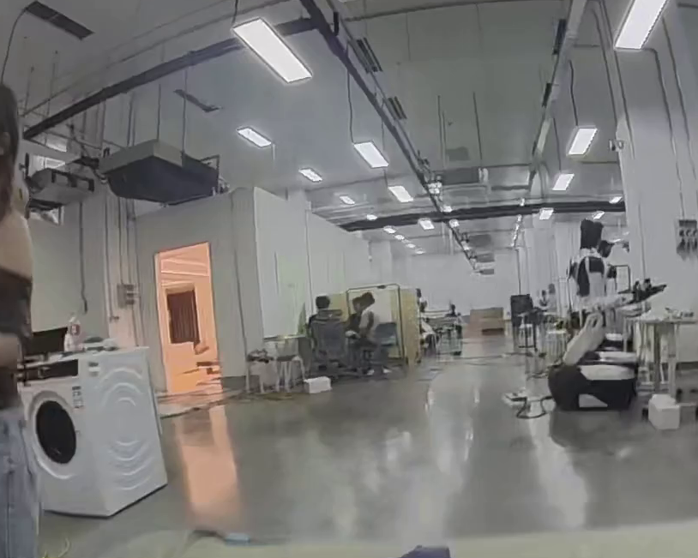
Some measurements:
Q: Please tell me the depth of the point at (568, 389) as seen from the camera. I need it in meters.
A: around 3.548 meters
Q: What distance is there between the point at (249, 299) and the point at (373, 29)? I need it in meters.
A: around 4.478 meters
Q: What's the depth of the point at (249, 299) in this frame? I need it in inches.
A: around 287.2 inches
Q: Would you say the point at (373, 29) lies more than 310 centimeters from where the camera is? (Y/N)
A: Y
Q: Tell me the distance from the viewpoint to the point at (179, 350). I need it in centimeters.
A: around 768.2 centimeters
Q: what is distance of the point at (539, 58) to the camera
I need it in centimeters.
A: around 724.5 centimeters
